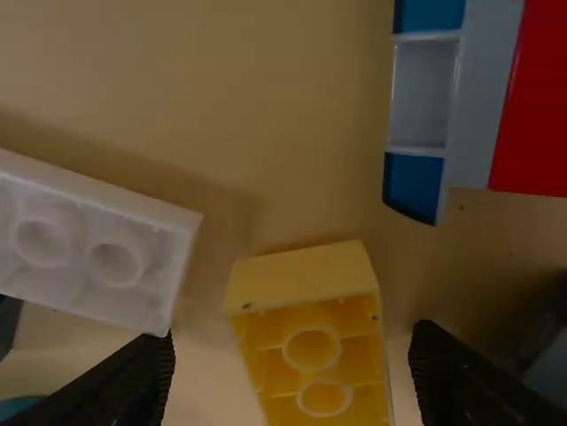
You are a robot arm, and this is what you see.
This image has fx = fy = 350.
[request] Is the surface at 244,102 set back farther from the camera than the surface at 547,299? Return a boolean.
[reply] False
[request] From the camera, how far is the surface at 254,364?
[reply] Roughly 8.0 centimetres
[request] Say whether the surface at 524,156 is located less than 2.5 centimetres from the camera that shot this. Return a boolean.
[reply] False
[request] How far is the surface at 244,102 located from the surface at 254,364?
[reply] Roughly 6.0 centimetres
